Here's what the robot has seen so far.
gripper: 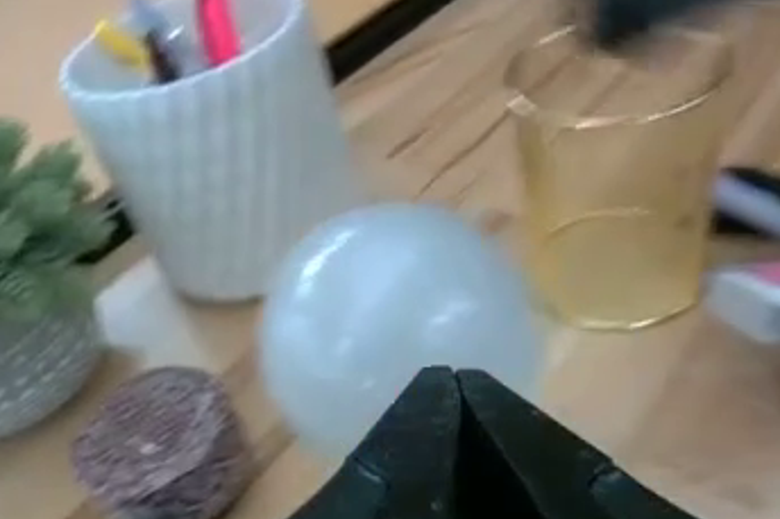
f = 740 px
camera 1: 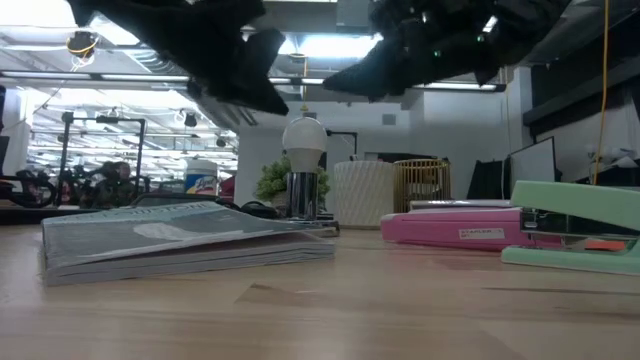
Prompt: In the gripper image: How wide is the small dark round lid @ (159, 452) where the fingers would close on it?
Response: ~0.06m.

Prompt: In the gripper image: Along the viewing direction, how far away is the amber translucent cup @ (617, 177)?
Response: ~0.27m.

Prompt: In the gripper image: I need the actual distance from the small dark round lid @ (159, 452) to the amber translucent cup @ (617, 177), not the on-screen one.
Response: ~0.19m.

